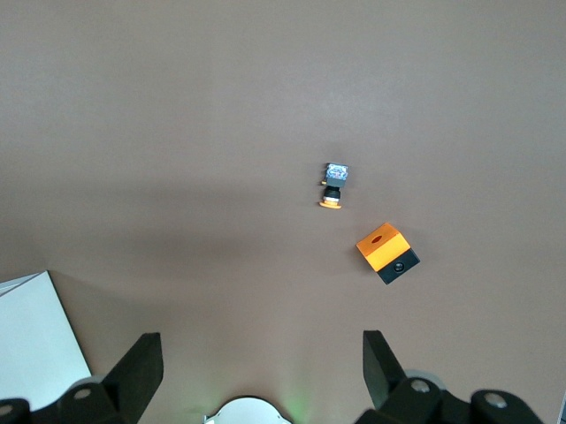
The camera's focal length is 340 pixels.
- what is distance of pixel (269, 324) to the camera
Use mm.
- The depth is 674 mm.
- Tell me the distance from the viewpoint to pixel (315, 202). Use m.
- Roughly 0.623 m from the viewpoint.
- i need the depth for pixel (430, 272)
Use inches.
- Estimated at 25.7 in.
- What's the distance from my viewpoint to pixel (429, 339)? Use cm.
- It's 68.5 cm away.
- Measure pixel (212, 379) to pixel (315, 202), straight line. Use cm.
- Looks like 42.2 cm.
